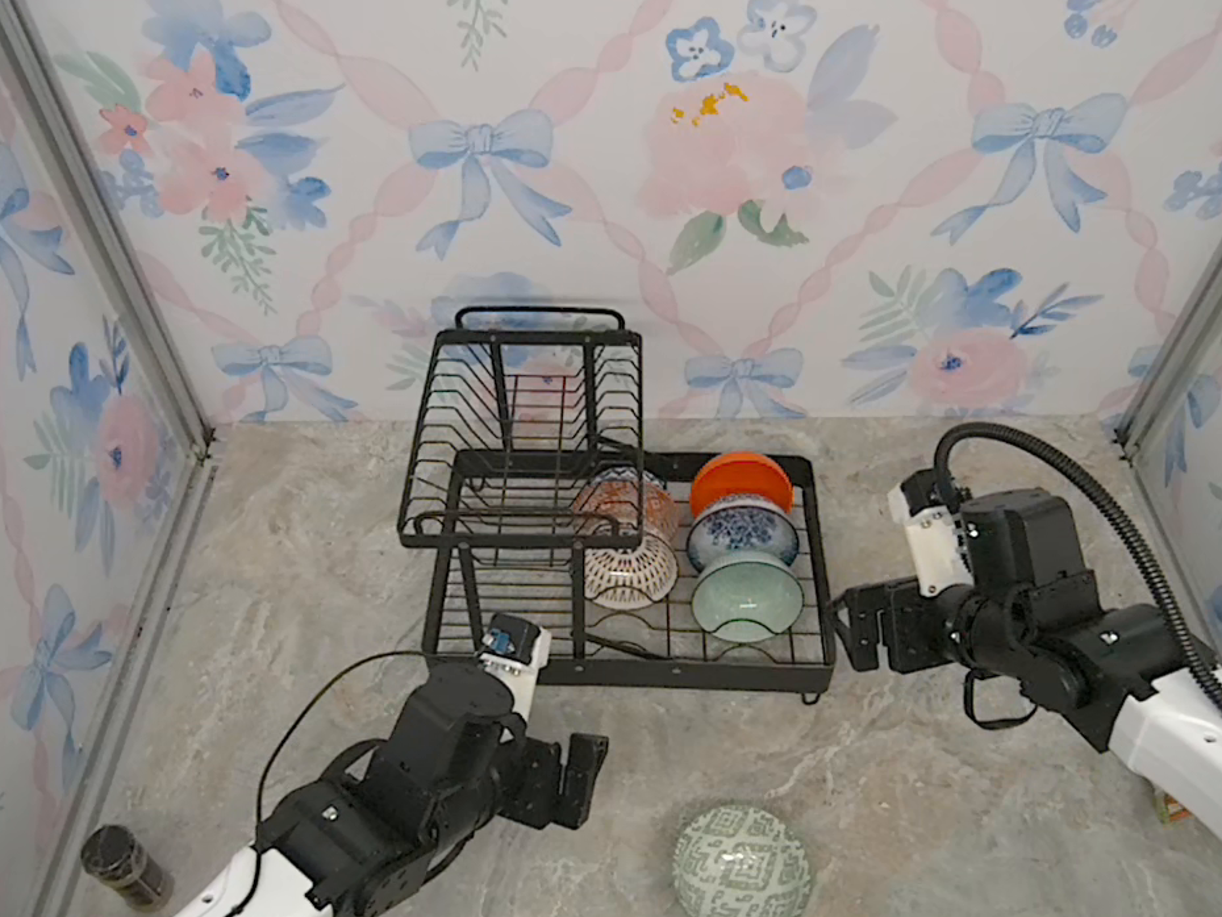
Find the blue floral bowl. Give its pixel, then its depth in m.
(741, 526), 1.073 m
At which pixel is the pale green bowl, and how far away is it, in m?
(749, 597), 1.007 m
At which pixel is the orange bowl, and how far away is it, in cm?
(733, 475), 107.3 cm
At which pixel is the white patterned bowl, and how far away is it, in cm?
(638, 576), 105.8 cm
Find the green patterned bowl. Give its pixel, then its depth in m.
(742, 874), 0.873 m
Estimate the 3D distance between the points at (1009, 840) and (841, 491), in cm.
43.9
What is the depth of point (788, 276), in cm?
110.1
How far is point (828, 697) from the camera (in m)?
0.99
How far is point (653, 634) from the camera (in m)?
1.04
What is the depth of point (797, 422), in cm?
124.2
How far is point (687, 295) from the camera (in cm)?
111.9
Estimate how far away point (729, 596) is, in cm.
103.5
